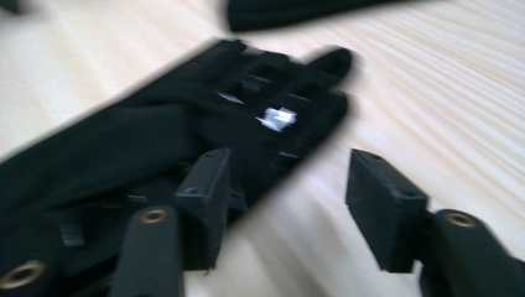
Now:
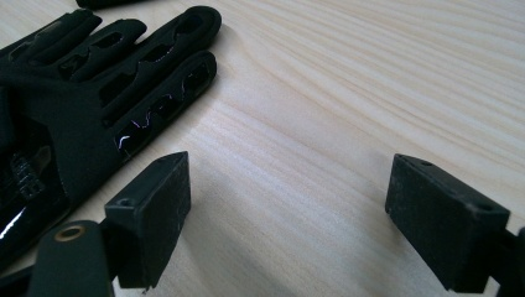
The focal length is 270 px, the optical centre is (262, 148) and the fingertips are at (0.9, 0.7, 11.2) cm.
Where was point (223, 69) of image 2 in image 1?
[355, 110]
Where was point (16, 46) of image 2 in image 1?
[186, 68]
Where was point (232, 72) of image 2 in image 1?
[362, 113]
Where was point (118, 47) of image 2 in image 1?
[268, 79]
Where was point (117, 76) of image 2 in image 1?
[269, 104]
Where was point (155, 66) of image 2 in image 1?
[301, 99]
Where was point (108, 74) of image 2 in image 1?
[261, 102]
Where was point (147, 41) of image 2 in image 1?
[294, 76]
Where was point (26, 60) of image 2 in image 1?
[196, 81]
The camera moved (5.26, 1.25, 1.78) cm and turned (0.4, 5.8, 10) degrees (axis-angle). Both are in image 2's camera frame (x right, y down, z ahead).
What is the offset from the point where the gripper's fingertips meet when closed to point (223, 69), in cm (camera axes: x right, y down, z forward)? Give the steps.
Match in image 1: (355, 110)
Lens distortion: small
Corrected for the turn = (355, 110) rotated by (-0.4, -5.8, -10) degrees = (318, 100)
Parallax in x = 318 - 223 = 95 px
Pixels from centre = 318 - 262 = 56 px
Depth = (focal length × move right - pixels from centre × move ahead) / parallax = (270 × 5.26 - 56 × 1.78) / 95 = (1420.2 - 99.68) / 95 = 1320.52 / 95 = 13.9 cm
Right of the camera = (x - centre x) × depth / focal length = (223 - 262) × 13.9 / 270 = -2.0 cm
Down from the camera = (y - centre y) × depth / focal length = (69 - 148) × 13.9 / 270 = -4.1 cm
From the fingertips = (right, down, depth) - fingertips = (-2.0, -4.1, 13.9) - (0.9, 0.7, 11.2) = (-2.9, -4.8, 2.7) cm
If I closed now, would that point be between the fingertips? no
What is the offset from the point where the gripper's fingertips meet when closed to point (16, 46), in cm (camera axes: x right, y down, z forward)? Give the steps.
Match in image 1: (186, 68)
Lens distortion: small
Corrected for the turn = (186, 68) rotated by (-0.4, -5.8, -10) degrees = (143, 84)
Parallax in x = 143 - 16 = 127 px
Pixels from centre = 143 - 262 = -119 px
Depth = (focal length × move right - pixels from centre × move ahead) / parallax = (270 × 5.26 - (-119) × 1.78) / 127 = (1420.2 - (-211.82)) / 127 = 1632.02 / 127 = 12.9 cm
Right of the camera = (x - centre x) × depth / focal length = (16 - 262) × 12.9 / 270 = -11.8 cm
Down from the camera = (y - centre y) × depth / focal length = (46 - 148) × 12.9 / 270 = -4.9 cm
From the fingertips = (right, down, depth) - fingertips = (-11.8, -4.9, 12.9) - (0.9, 0.7, 11.2) = (-12.7, -5.6, 1.7) cm
If I closed now, would that point be between the fingertips? no
